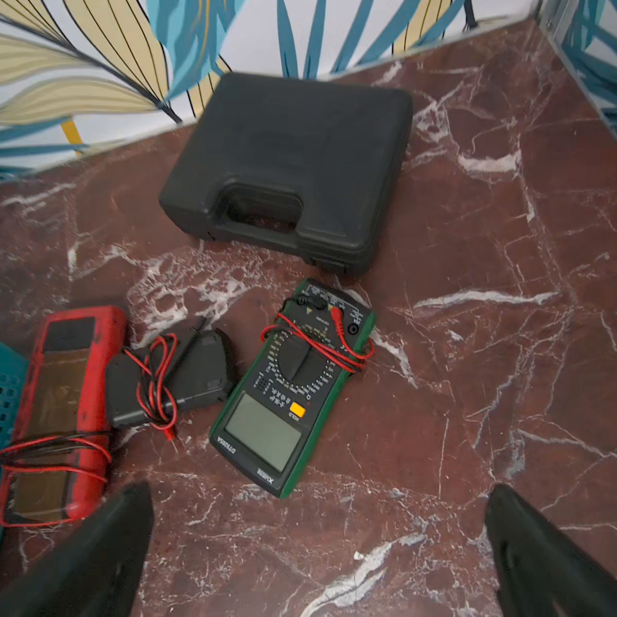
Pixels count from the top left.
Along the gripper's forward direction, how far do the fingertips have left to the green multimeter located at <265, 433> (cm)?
16 cm

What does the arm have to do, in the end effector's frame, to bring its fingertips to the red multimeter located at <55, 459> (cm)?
left by 23 cm / down by 16 cm / forward by 15 cm

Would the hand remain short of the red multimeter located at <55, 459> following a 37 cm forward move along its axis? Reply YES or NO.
NO

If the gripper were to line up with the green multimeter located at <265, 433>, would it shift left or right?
left

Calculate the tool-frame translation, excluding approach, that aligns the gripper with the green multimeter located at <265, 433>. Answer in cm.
left by 4 cm / down by 14 cm

